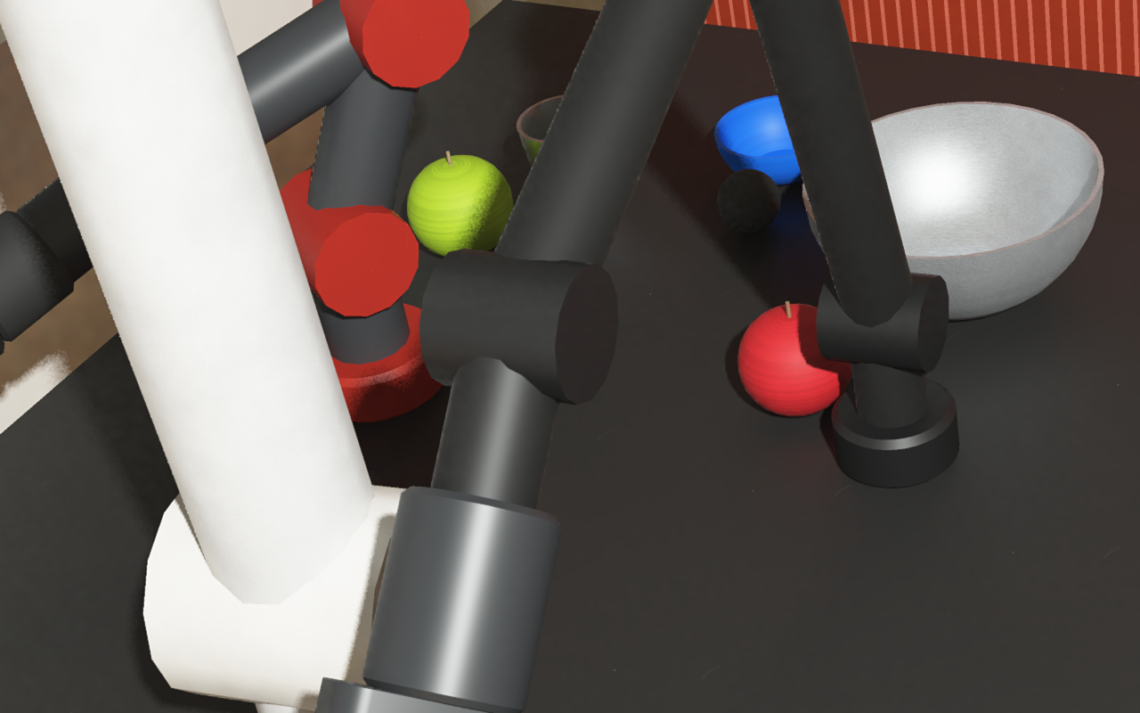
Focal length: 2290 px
how far apart the bowl at column 988, row 198 and the spot at column 239, row 5
A) 0.14 metres B) 0.64 metres C) 0.29 metres D) 1.38 metres
=> B
How far is the bowl at column 988, row 198 from me, looking through this camera?
A) 2.51 metres B) 1.50 metres
=> B
Compared with the spot at column 357, row 259, is the spot at column 156, row 661 farther from the camera?
A) No B) Yes
=> A
Estimate the true distance between the spot at column 978, row 212 and the spot at column 357, row 259.
A) 0.41 metres B) 0.21 metres
=> A
